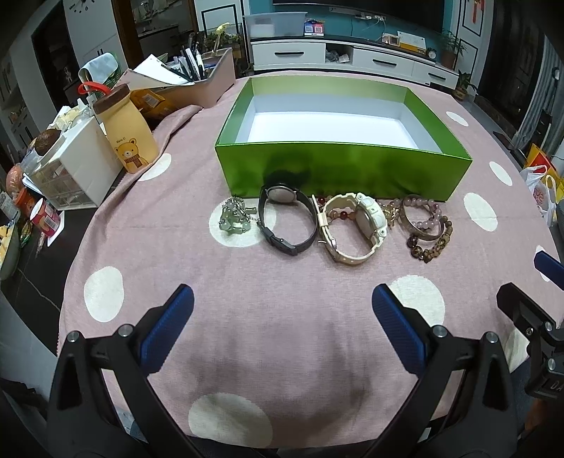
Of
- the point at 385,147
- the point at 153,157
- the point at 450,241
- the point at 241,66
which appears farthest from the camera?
the point at 241,66

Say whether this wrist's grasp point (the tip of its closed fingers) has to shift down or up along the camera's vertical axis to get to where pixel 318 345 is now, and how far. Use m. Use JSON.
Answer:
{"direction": "down", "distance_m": 0.063}

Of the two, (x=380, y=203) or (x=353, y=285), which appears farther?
(x=380, y=203)

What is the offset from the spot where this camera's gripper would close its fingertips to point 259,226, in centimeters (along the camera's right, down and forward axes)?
(-2.0, -3.2, 7.0)

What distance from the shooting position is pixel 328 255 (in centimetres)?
19.7

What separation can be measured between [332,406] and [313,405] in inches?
0.58

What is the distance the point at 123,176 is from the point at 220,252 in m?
0.253

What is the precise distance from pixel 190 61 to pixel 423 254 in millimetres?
534

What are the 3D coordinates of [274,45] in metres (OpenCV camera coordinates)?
(-0.062, -1.416, 1.299)

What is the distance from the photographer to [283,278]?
18.8cm

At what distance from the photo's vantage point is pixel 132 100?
0.957ft

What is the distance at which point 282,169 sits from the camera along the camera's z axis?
0.203 metres

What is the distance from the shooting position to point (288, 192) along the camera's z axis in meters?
0.212

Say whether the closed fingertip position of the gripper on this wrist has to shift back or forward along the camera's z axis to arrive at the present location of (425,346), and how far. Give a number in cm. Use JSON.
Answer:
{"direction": "back", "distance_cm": 7.5}

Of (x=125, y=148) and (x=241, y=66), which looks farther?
(x=241, y=66)

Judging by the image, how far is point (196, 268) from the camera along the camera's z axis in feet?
0.643

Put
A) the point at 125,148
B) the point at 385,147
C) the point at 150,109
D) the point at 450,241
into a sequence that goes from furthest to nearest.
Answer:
1. the point at 150,109
2. the point at 125,148
3. the point at 450,241
4. the point at 385,147

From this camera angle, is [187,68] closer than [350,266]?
No

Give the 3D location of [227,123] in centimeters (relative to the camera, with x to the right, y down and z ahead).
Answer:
(-5.8, -10.7, 20.9)

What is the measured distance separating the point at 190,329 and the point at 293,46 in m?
1.902

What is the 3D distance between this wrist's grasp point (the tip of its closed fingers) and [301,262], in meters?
0.067

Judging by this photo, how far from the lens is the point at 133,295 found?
17.9 centimetres

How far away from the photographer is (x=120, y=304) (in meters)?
0.172

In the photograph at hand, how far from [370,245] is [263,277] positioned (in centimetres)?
10.7

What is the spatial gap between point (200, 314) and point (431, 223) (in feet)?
0.811

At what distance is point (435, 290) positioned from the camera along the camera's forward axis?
166 mm

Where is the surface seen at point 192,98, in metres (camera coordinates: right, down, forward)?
(-0.183, -0.257, 0.364)
